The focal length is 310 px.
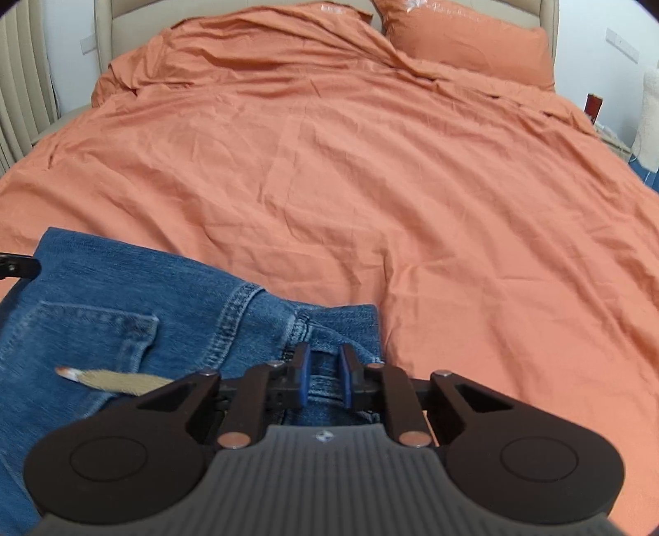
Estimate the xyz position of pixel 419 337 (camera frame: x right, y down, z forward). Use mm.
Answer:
(50, 33, 168)

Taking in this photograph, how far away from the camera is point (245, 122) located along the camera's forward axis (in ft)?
1.268

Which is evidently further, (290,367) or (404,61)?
(404,61)

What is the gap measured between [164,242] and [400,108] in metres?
0.396

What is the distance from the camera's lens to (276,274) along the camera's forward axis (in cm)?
20.2

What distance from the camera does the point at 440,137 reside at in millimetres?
369

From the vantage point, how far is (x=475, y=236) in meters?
0.230

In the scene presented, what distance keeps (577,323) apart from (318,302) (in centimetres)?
19.9

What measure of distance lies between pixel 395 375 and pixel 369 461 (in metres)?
0.042

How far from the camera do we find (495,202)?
0.867ft

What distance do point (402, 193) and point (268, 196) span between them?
11.9 centimetres

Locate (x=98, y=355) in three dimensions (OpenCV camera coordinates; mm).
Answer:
(-121, 39, 122)

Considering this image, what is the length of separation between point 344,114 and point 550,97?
2.311ft

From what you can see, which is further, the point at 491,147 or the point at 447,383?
the point at 491,147

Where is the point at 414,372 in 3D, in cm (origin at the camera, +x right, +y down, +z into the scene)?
(4.4, 4.9, 15.3)

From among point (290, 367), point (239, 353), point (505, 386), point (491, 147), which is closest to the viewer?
point (290, 367)

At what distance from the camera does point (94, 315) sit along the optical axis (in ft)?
0.424

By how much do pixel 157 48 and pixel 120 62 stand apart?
179 mm

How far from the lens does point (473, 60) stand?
2.108 ft

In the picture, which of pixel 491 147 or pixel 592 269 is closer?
pixel 592 269

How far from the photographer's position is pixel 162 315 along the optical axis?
0.438ft

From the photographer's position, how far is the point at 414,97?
452 millimetres

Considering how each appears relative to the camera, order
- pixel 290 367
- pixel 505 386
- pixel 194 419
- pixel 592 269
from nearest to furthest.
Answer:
pixel 194 419
pixel 290 367
pixel 505 386
pixel 592 269
